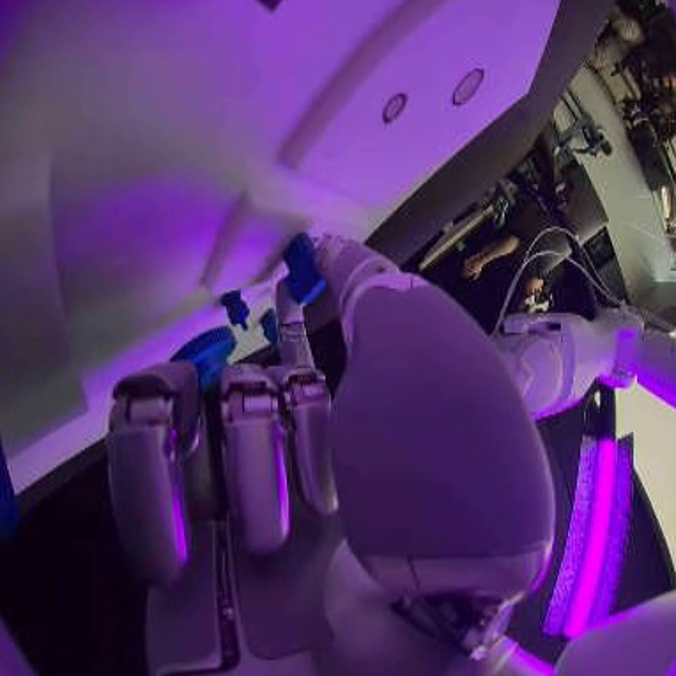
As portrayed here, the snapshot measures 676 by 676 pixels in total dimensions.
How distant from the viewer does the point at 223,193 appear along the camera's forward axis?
7.6 centimetres

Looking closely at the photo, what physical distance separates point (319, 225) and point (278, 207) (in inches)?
1.67

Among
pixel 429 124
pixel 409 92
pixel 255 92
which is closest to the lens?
pixel 255 92

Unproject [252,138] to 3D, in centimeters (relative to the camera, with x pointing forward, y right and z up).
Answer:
(6.5, -2.8, 5.2)

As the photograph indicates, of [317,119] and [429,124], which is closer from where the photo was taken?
[317,119]

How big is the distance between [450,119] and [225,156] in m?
0.126

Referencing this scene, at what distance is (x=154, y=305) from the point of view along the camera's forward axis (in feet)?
0.303

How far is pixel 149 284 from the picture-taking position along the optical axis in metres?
0.080

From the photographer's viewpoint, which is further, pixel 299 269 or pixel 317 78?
pixel 299 269

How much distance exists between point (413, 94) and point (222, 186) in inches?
3.21

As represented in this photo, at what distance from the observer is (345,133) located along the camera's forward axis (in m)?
0.080

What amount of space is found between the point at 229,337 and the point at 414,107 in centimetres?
17.1

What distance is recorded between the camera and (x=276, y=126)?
0.067 m

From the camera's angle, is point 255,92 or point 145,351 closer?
point 255,92

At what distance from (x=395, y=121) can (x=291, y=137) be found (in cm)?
4.9

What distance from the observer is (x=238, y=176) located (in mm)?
74

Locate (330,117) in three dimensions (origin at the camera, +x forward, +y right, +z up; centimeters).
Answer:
(7.0, -0.3, 6.1)

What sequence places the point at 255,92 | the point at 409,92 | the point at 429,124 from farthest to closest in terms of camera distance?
the point at 429,124
the point at 409,92
the point at 255,92

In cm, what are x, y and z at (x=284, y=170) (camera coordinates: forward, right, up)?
(8.6, -2.2, 5.3)

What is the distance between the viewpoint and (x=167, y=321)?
0.111m

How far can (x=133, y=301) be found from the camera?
0.079m

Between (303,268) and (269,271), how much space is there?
0.093 feet

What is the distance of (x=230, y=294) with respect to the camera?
142 mm
